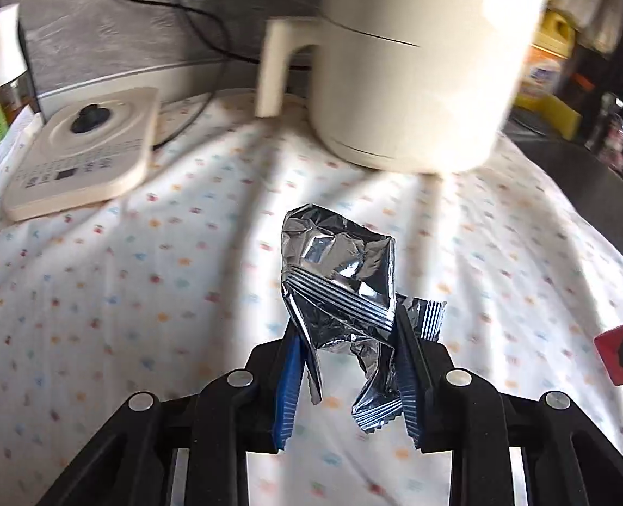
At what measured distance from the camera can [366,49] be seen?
0.756 ft

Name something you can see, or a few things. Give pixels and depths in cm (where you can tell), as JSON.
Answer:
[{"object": "red wrapper", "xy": [611, 347]}, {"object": "cream air fryer", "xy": [423, 47], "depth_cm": 21.4}, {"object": "patterned cloth", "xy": [129, 297], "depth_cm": 20.8}, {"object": "crumpled silver foil wrapper", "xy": [335, 276], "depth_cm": 10.9}]

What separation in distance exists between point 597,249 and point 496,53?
0.227 m

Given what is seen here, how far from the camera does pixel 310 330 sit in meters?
0.108

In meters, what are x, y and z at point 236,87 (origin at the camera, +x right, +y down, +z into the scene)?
(-0.110, -0.227, 0.419)

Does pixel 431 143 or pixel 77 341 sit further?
pixel 431 143

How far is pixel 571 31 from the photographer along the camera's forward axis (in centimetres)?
37.9

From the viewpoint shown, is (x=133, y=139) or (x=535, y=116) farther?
(x=535, y=116)

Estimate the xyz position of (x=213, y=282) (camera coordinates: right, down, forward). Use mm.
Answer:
(-67, 20, 223)

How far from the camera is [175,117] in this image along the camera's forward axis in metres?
0.350

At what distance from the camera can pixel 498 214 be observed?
0.294 m

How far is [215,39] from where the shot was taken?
1.221ft

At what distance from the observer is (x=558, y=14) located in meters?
0.355

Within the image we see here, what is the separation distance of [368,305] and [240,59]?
41.3cm

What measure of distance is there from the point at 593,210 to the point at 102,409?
76.1 centimetres

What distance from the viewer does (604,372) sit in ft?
0.571

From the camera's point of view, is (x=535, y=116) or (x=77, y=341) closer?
(x=77, y=341)

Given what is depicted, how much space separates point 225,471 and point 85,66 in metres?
0.507
